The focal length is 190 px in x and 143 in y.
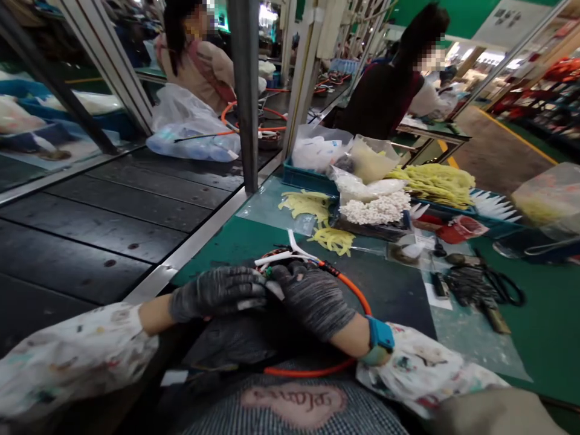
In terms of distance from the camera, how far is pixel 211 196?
0.537 m

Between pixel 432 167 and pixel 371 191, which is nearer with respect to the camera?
pixel 371 191

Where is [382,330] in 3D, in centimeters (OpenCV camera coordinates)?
(11.4, 18.6, 23.0)

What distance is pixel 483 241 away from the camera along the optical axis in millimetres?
571

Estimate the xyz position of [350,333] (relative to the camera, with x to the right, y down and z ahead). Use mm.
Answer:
(72, 184, 224)

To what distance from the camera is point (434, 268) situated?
1.516 feet

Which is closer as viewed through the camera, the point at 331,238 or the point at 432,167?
the point at 331,238

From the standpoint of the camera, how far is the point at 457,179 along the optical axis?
21.14 inches

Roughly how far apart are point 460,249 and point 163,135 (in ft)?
3.336

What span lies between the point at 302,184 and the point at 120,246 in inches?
19.54

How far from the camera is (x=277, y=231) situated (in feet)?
1.551

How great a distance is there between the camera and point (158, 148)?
625mm

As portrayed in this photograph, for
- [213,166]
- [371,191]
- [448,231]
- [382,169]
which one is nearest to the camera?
[371,191]

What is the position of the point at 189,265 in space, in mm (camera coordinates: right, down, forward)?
(-204, 130, 389)

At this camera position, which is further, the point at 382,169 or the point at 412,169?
the point at 412,169

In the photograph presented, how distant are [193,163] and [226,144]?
144 millimetres

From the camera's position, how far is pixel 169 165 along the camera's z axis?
2.030ft

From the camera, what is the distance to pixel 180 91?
0.629m

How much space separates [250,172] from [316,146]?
202mm

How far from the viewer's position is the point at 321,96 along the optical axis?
1.542m

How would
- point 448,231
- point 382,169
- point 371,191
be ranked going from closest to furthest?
point 371,191
point 382,169
point 448,231

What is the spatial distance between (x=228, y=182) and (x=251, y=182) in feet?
0.376

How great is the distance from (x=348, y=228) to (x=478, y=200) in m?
0.450
